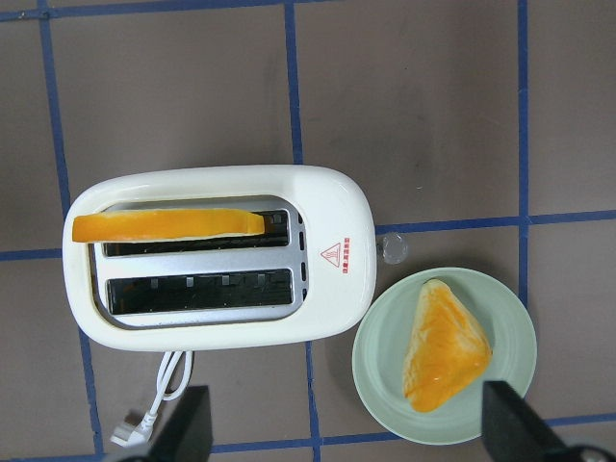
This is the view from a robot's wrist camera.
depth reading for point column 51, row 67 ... 44.8 cm.
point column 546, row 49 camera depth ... 45.9 cm.
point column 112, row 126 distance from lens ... 45.7 cm.
